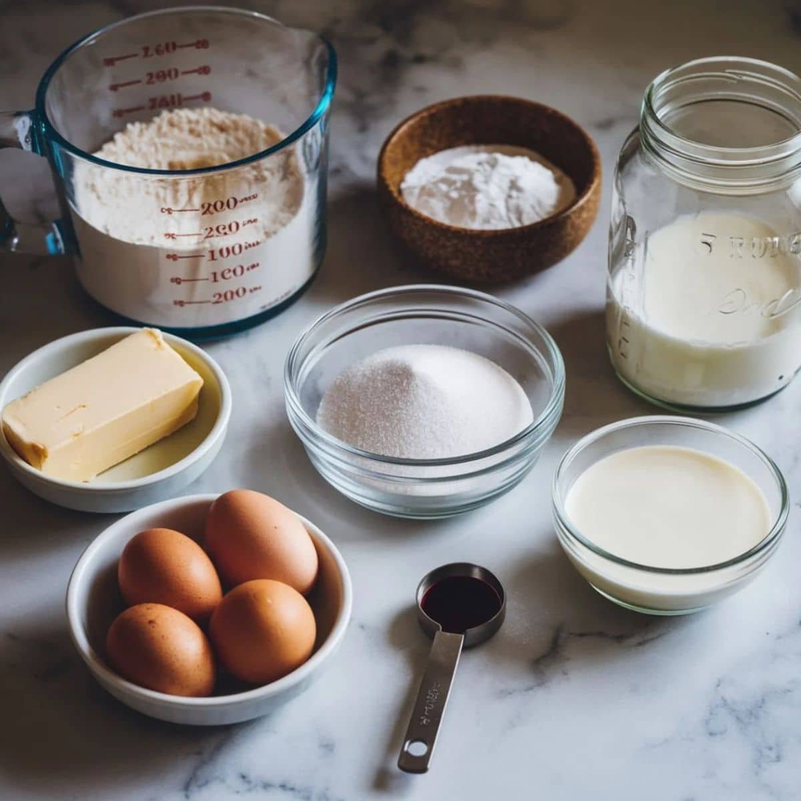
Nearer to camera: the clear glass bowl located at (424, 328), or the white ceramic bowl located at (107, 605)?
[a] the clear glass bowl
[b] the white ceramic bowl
[b] the white ceramic bowl
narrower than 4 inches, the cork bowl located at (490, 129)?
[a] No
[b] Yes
[a] No
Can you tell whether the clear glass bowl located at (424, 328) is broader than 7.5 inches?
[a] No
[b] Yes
[a] No
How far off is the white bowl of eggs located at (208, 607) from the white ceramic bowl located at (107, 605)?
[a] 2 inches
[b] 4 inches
[a] 2 inches
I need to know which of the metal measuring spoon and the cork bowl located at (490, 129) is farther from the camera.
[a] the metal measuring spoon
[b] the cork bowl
[b] the cork bowl
